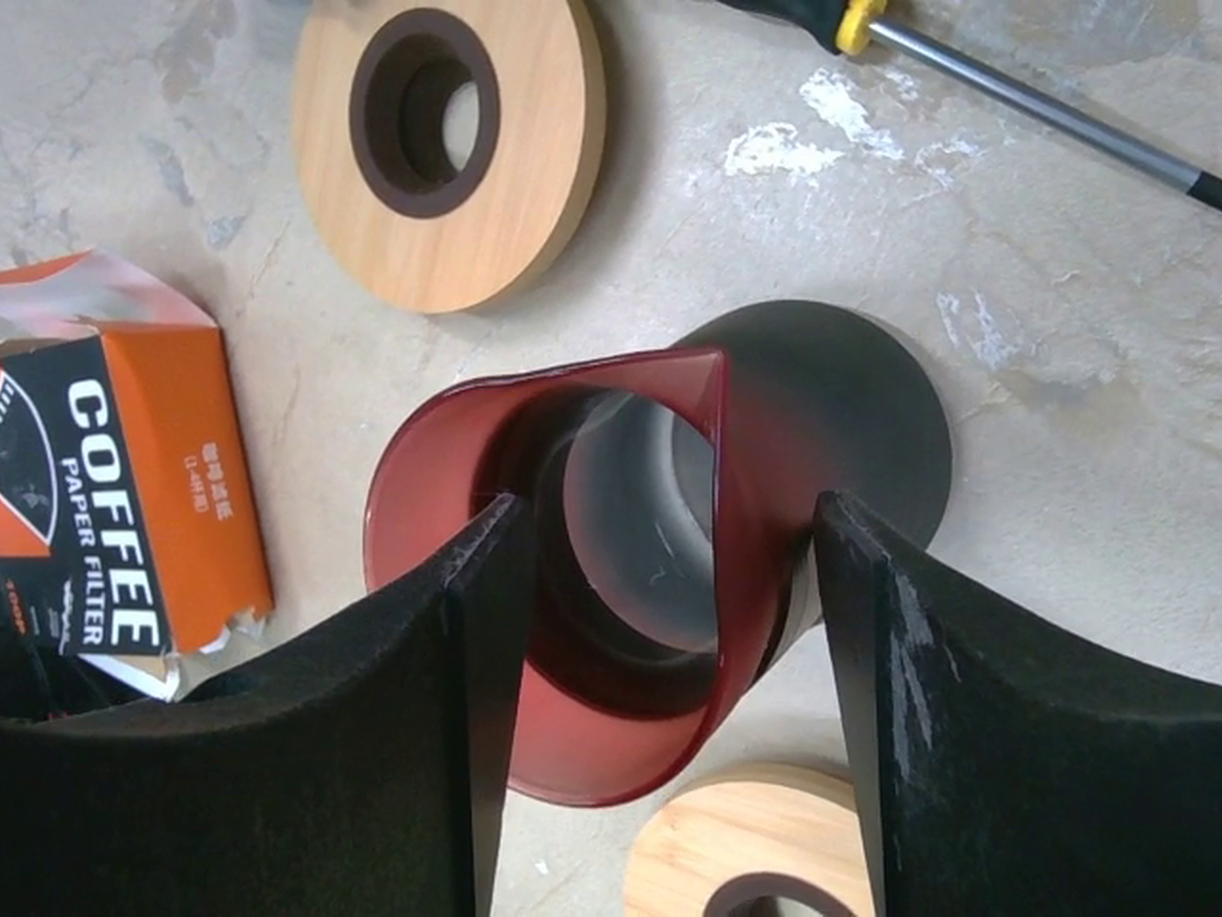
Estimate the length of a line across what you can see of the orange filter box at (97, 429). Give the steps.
Physical size ≈ 16.4 cm
Edge pixels: (62, 258), (145, 656)
Size in the image = sqrt((145 - 62)^2 + (656 - 258)^2) = 407 px
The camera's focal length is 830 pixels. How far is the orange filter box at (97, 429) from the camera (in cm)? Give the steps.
Distance from the camera = focal length * physical size / size in the image = 830 * 16.4 / 407 = 33.4 cm
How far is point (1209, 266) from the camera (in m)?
0.19
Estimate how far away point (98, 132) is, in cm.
37.9
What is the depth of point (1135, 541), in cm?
20.8
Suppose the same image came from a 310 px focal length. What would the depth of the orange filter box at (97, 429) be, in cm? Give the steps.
Distance from the camera = focal length * physical size / size in the image = 310 * 16.4 / 407 = 12.5 cm
